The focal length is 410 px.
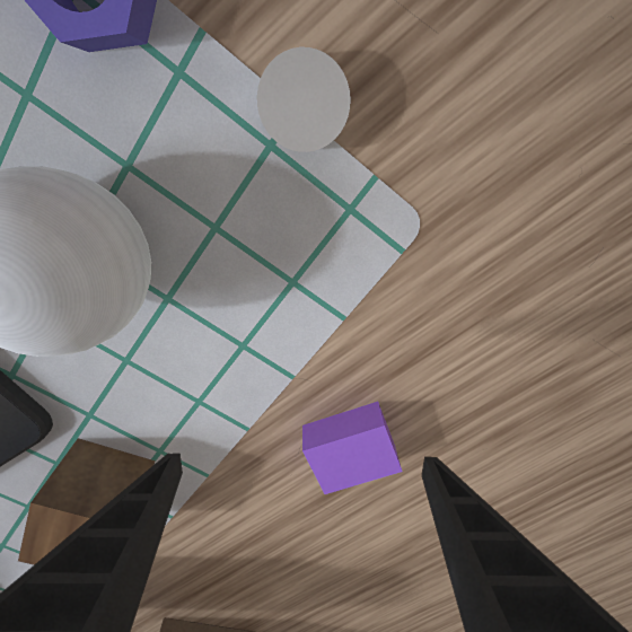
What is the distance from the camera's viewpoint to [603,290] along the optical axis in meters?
0.167

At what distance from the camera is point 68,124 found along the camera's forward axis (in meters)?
0.137

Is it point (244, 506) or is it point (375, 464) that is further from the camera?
point (244, 506)

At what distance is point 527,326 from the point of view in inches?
6.82

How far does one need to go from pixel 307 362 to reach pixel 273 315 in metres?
0.027

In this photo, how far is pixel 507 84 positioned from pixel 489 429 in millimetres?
144

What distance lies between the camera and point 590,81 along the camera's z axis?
0.136 meters

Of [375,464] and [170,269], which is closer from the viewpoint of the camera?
[170,269]

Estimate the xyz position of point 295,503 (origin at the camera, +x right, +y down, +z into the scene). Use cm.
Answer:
(-1.1, 9.7, 21.3)

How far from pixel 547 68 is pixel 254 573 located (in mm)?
272

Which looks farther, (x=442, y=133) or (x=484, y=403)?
(x=484, y=403)

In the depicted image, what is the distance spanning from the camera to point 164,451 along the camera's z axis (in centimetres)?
19.6

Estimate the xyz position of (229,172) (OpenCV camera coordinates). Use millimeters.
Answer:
(-30, -50, 144)

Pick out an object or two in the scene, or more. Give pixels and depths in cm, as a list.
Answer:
- ball (66, 262): 10.5 cm
- block (350, 448): 17.7 cm
- cap (304, 99): 12.4 cm

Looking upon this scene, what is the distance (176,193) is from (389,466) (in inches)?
5.56

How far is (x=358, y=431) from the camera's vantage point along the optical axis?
174mm

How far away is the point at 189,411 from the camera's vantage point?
0.186 m

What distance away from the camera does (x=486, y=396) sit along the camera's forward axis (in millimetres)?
188
